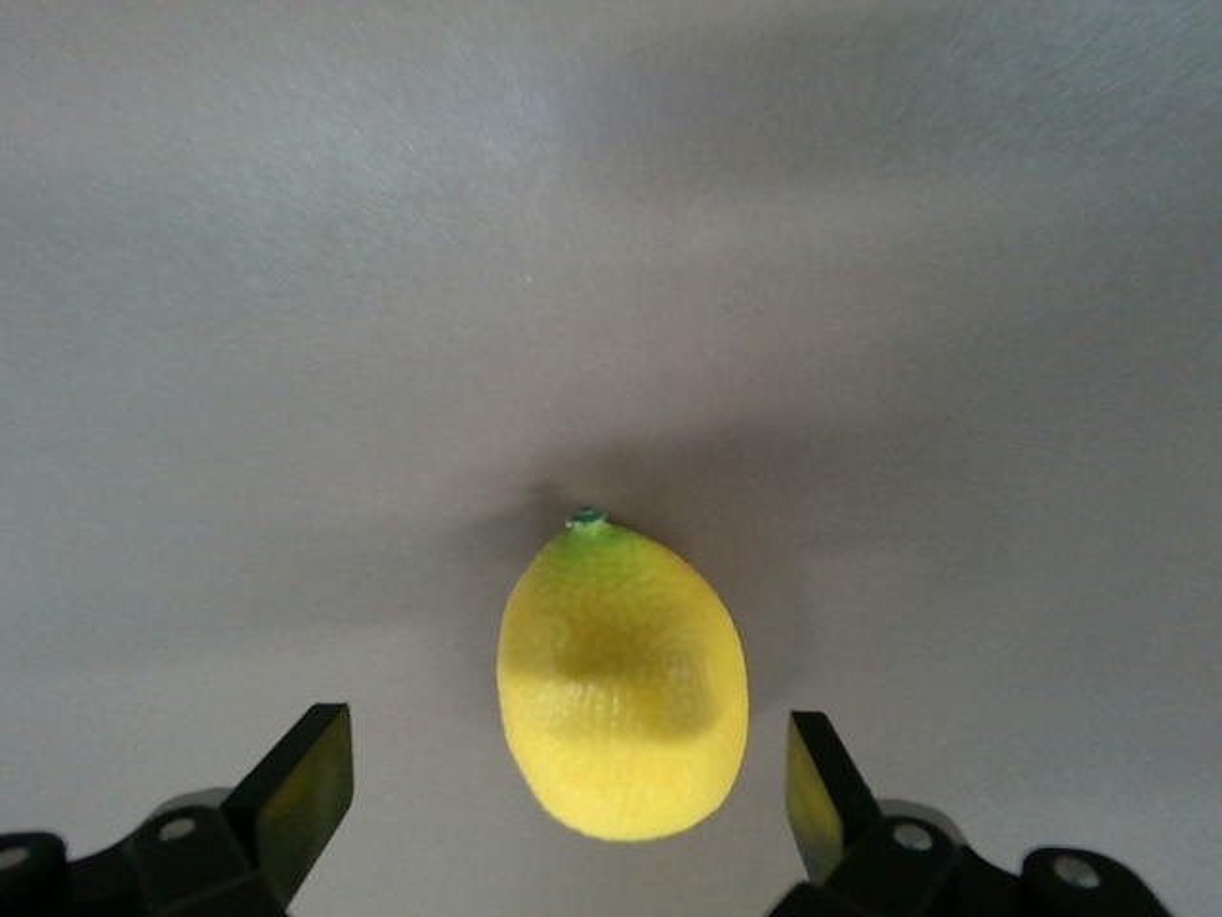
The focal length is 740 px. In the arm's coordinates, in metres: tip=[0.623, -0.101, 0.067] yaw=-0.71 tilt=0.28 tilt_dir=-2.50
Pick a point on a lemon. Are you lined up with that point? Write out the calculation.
Lemon: at (621, 669)
Going straight down, the gripper lands at: (574, 725)
Gap right in the picture ≈ 0.010 m
Gap up in the picture ≈ 0.013 m
Picture right, in the arm's axes = (cos(yaw), sin(yaw)) = (cos(-0.71), sin(-0.71)) = (0.758, -0.652)
Picture up, in the arm's axes = (-sin(yaw), cos(yaw)) = (0.652, 0.758)
Move = gap right × picture right + gap up × picture up = 0.010 × (0.758, -0.652) + 0.013 × (0.652, 0.758) = (0.016, 0.003) m
Target = tip + move = (0.623, -0.101) + (0.016, 0.003) = (0.639, -0.098) m
Length of the move = √(0.016² + 0.003²) = 0.016 m
Lined up (within 0.02 m)? 0.016 < 0.02, so yes
